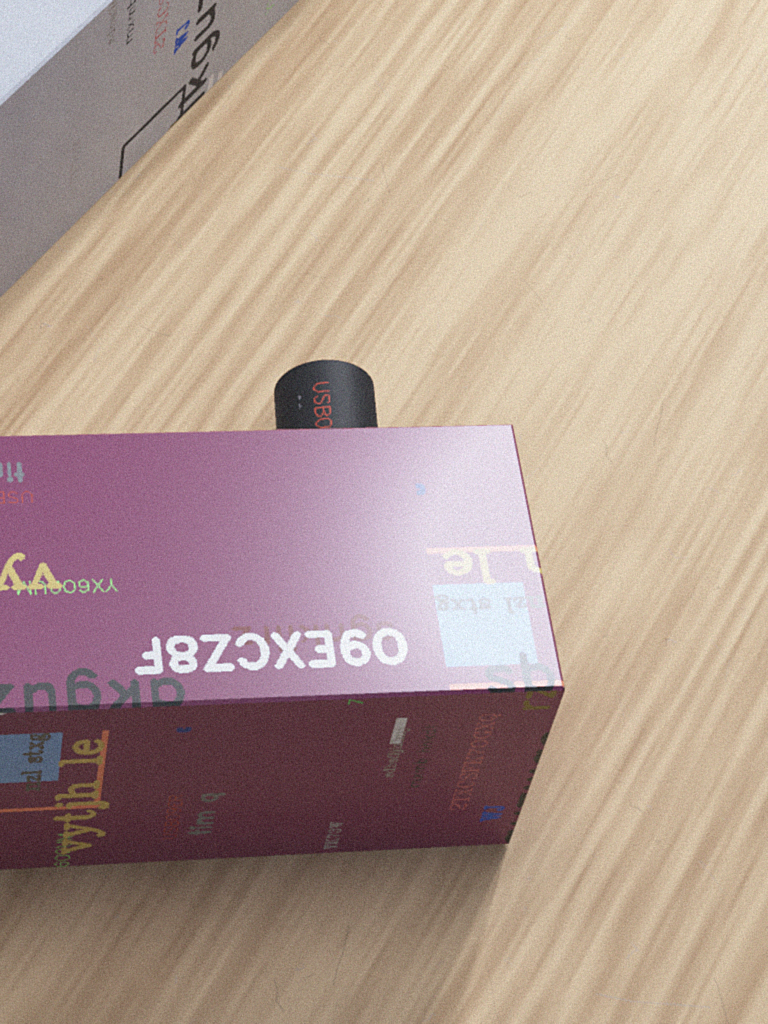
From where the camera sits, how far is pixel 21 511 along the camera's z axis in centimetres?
63.4

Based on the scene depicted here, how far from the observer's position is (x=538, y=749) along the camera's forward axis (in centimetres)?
64.8

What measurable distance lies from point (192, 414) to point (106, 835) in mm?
135

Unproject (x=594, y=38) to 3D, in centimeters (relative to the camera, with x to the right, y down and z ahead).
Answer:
(6.2, -14.0, 84.7)

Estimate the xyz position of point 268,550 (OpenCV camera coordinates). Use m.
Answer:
(-0.026, 0.009, 0.637)

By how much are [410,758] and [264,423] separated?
5.32 inches

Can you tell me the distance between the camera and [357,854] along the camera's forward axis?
0.68 meters

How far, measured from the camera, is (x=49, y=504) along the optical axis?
25.04 inches

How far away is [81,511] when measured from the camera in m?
0.64

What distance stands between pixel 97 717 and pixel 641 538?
187 mm

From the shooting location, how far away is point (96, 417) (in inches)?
29.17

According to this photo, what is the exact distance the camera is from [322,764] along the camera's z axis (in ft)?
2.10

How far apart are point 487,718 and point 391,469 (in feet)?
0.21

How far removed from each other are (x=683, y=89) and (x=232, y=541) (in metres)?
0.27

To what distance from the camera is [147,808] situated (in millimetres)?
647

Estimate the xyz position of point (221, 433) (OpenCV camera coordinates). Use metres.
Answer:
(-0.037, -0.018, 0.654)

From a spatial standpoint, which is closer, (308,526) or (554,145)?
(308,526)

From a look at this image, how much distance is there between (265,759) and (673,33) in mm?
314

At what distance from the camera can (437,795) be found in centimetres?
66.0

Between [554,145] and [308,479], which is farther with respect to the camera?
[554,145]
